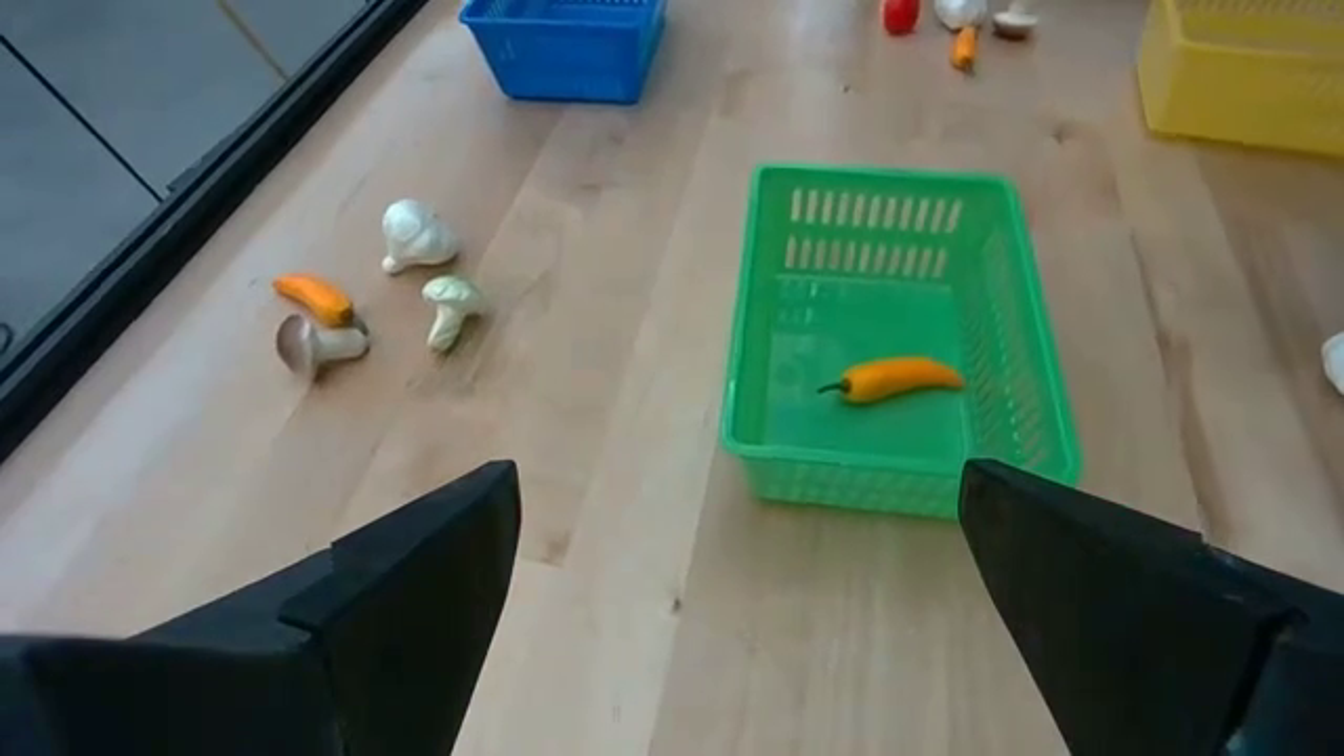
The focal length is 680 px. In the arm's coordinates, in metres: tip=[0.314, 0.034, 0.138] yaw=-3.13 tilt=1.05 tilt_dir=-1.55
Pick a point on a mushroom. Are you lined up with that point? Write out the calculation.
Mushroom: at (450, 292)
Going straight down, the gripper lands at: (720, 729)
Gap right in the picture ≈ -0.116 m
Gap up in the picture ≈ 0.174 m
Picture right, in the arm's axes = (cos(yaw), sin(yaw)) = (cos(-3.13), sin(-3.13)) = (-1.000, -0.012)
Picture up, in the arm's axes = (-sin(yaw), cos(yaw)) = (0.012, -1.000)
Move = gap right × picture right + gap up × picture up = -0.116 × (-1.000, -0.012) + 0.174 × (0.012, -1.000) = (0.118, -0.173) m
New position = tip + move = (0.314, 0.034) + (0.118, -0.173) = (0.432, -0.139) m
Length of the move = √(0.118² + (-0.173)²) = 0.209 m
Lined up (within 0.02 m)? 0.209 ≥ 0.02, so no
